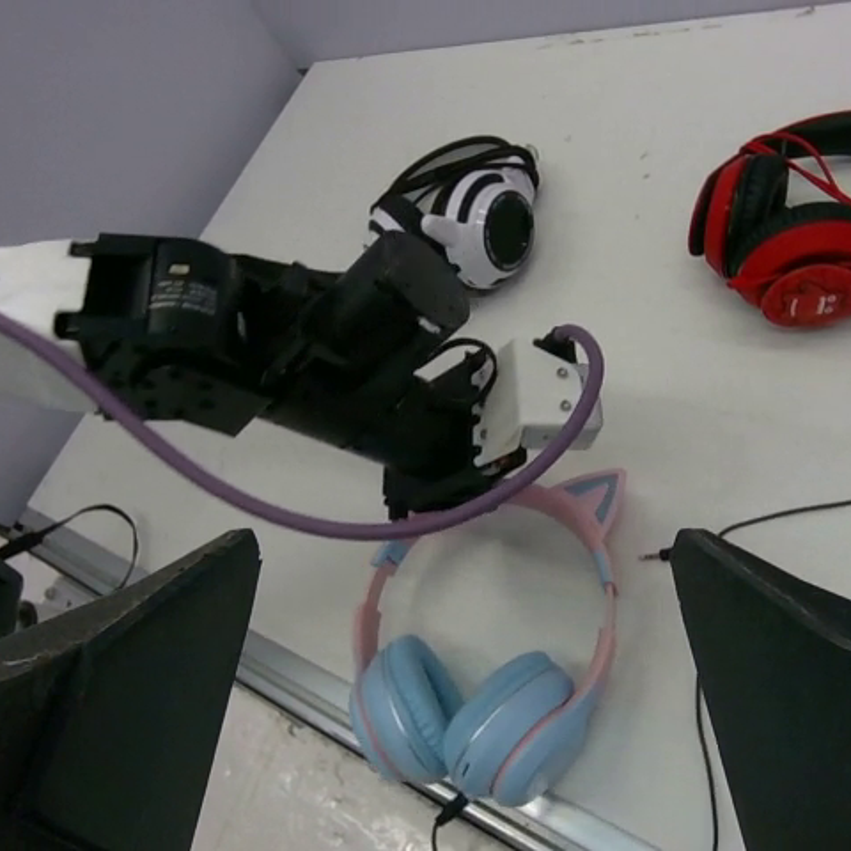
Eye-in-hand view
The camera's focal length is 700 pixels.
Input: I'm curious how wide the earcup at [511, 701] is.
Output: 3.4 cm.
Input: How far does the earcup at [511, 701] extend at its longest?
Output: 8.4 cm.
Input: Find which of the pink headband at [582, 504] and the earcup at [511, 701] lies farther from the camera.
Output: The pink headband.
